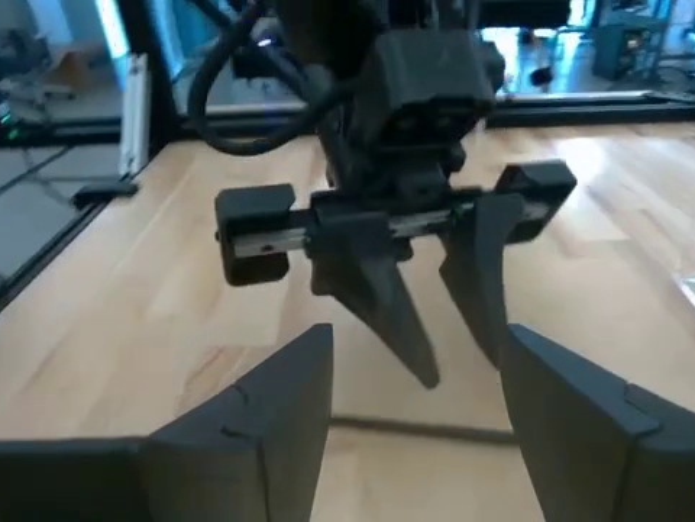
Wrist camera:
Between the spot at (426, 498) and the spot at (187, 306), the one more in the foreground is the spot at (426, 498).
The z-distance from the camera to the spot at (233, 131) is 63.3 cm.
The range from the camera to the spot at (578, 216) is 40.3 cm.
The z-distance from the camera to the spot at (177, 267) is 37.1 cm.
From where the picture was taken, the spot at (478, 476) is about 20.7 cm away.
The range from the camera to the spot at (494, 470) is 20.8 cm.
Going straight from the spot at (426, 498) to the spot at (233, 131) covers 54.3 cm.
